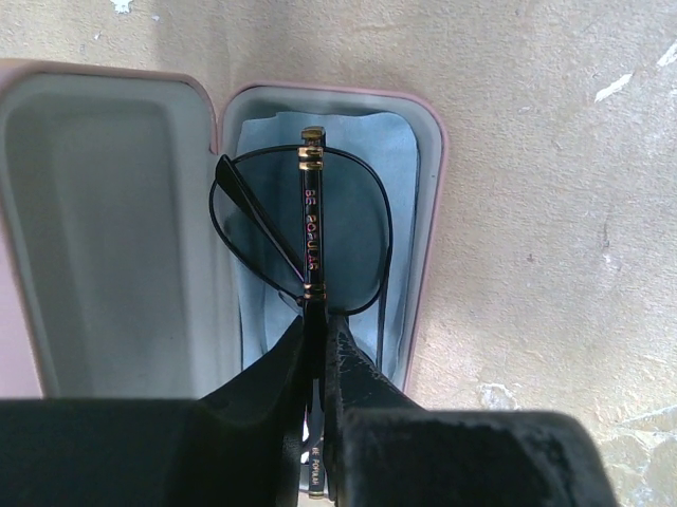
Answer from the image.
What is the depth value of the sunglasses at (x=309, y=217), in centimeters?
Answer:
10.5 cm
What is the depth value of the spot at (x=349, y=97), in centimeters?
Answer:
12.0 cm
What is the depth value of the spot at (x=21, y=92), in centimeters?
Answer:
6.6 cm
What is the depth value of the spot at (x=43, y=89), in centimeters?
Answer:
7.0 cm
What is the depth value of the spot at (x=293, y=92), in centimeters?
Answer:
12.0 cm
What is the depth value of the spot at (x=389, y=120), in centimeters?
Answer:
11.9 cm
